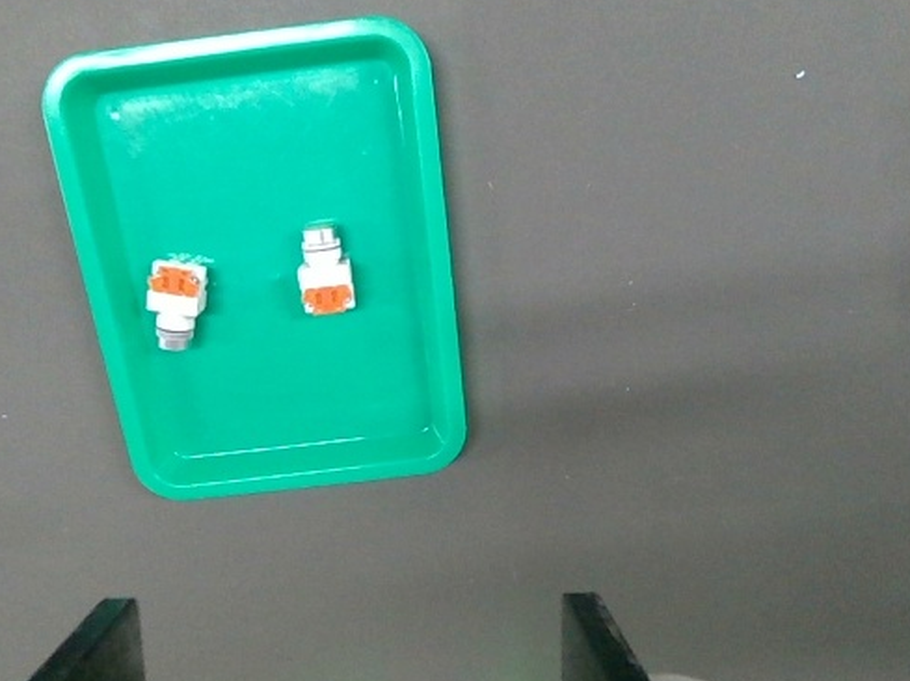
In a straight line, how far is the green tray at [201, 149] from the fingertips? A rough figure will do.

about 17 inches

